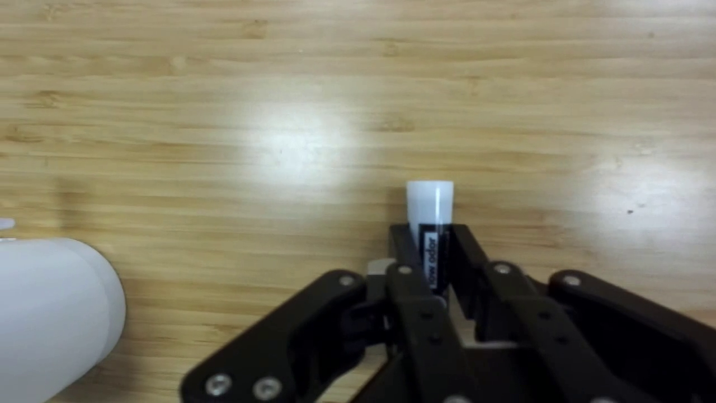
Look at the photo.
**What's the length of the vector from pixel (332, 108) to pixel (514, 193)? Give it in cm. Round it. Say it as you would aloud.**
Nine centimetres.

**Locate a slim white-and-black plastic marker with one point.**
(430, 229)

**how far is it pixel (120, 128) to pixel (500, 115)
Give it in cm. Round it. Say it as you would aloud.**
Seventeen centimetres.

